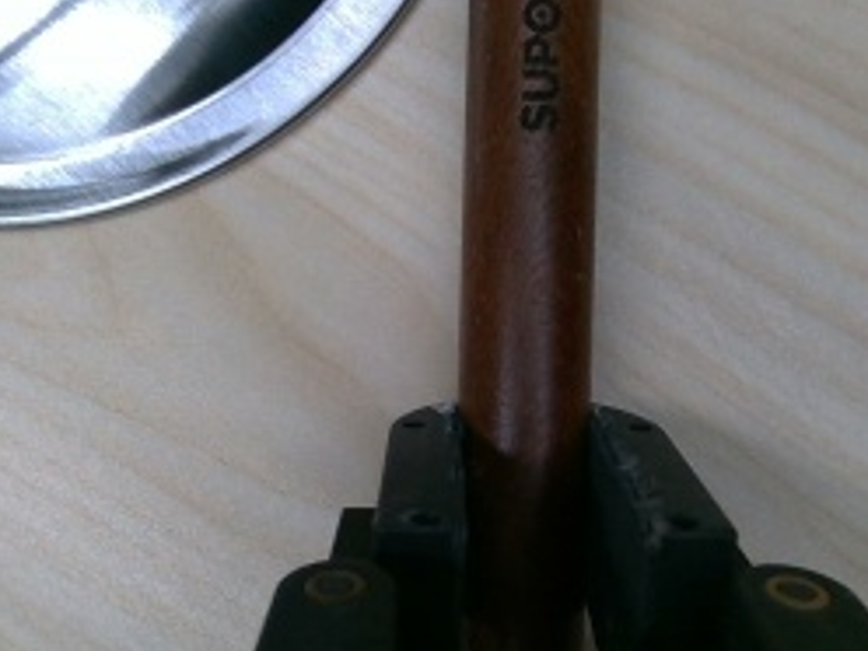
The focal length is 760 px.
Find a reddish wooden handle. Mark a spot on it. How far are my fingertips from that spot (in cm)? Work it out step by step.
Where the fingertips would meet: at (502, 467), depth ≈ 11.2 cm
Reddish wooden handle: at (533, 470), depth ≈ 8.6 cm
Ahead = object depth - fingertip depth = 8.6 - 11.2 = -2.6 cm
Right of the fingertips ≈ 0.1 cm
Down from the fingertips ≈ -0.2 cm
Distance = √(ahead² + right² + down²) = √((-2.6)² + 0.1² + (-0.2)²) = 2.6 cm
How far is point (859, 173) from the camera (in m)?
0.11
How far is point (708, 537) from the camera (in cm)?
7.0
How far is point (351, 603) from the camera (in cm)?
6.8
